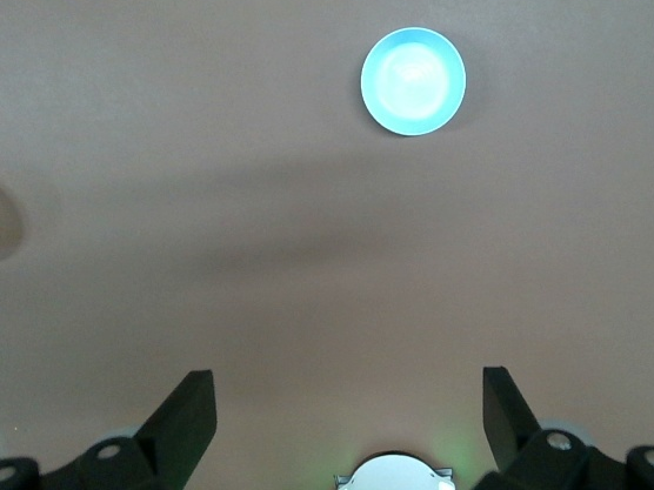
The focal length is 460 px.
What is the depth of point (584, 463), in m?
0.097
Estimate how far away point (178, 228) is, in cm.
62.1
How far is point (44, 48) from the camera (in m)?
0.564
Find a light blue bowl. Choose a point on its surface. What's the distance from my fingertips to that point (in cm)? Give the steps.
Where the fingertips would meet: at (349, 375), depth ~ 16.4 cm
Light blue bowl: at (414, 69), depth ~ 55.0 cm
Forward = object depth - fingertip depth = 55.0 - 16.4 = 38.6 cm
Right of the fingertips ~ 5.3 cm
Down from the fingertips ~ -22.9 cm
Straight-line distance = sqrt(forward**2 + right**2 + down**2) = sqrt(38.6**2 + 5.3**2 + (-22.9)**2) = 45.2 cm
